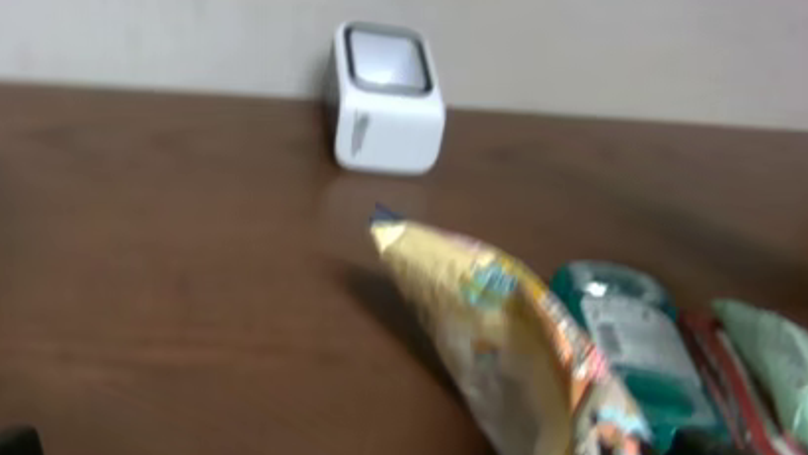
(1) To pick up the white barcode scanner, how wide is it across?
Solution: 9.2 cm.
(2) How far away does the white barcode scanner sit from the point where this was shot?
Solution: 50.6 cm.
